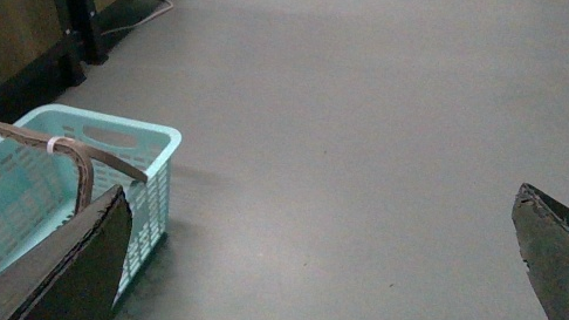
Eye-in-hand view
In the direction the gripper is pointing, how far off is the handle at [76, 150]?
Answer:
Estimated 30.2 cm.
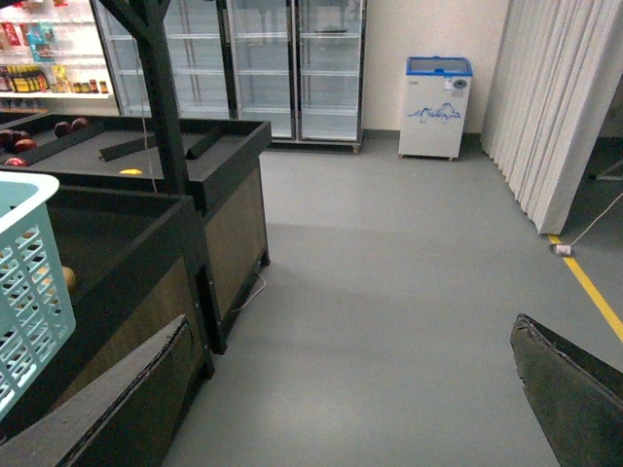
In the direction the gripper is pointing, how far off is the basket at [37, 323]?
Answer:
Estimated 19.7 cm.
